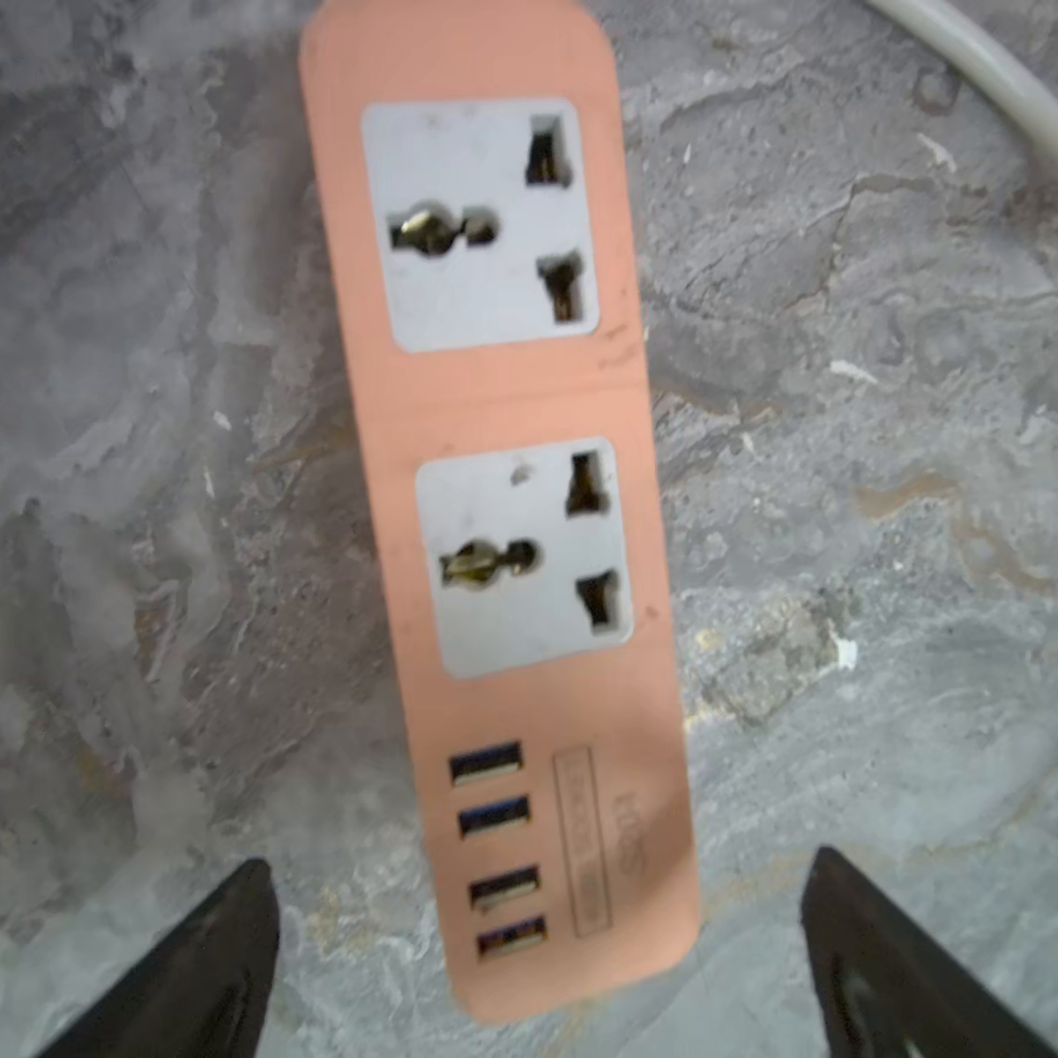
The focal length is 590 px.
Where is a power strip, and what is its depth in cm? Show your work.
Location: (464, 97)
Edges: (373, 517), (655, 474)
Apparent size = sqrt((655 - 373)**2 + (517 - 474)**2) = 285 px
Physical size ~ 4.4 cm
Distance from the camera = focal length * physical size / apparent size = 590 * 4.4 / 285 = 9.1 cm
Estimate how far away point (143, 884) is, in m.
0.118
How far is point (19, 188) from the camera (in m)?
0.104
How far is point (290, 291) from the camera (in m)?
0.114
